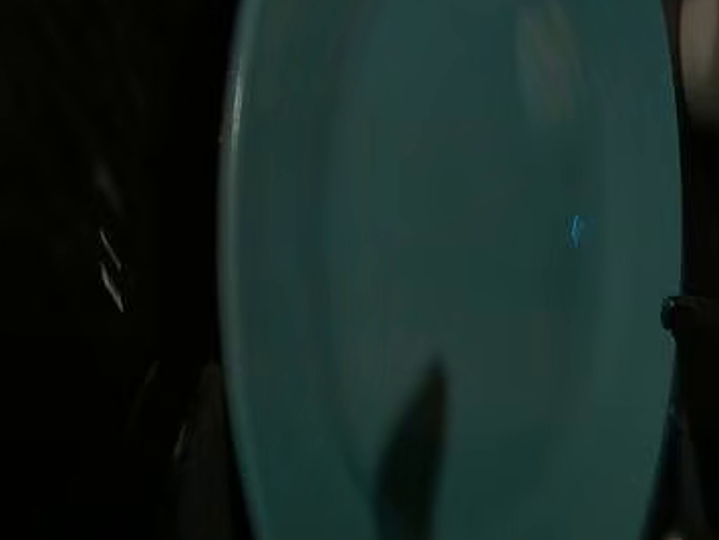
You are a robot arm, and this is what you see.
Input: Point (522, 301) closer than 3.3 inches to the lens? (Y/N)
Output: N
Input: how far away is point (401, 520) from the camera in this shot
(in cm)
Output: roughly 15.6 centimeters
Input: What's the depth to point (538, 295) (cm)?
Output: roughly 21.0 centimeters
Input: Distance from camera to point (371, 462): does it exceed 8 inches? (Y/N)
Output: N
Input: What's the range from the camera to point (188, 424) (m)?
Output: roughly 0.087 meters
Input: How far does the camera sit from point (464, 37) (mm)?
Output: roughly 173 millimeters
